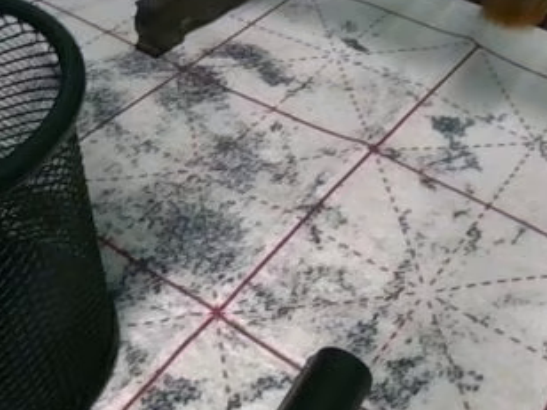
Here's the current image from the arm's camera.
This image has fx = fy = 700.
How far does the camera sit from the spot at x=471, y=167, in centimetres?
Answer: approximately 28.1 centimetres
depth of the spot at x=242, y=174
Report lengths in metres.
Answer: approximately 0.274 metres
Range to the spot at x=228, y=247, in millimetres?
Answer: approximately 247 millimetres
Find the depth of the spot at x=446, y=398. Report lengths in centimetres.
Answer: approximately 20.8 centimetres
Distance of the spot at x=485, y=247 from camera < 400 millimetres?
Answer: yes
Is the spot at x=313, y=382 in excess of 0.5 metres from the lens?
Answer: no
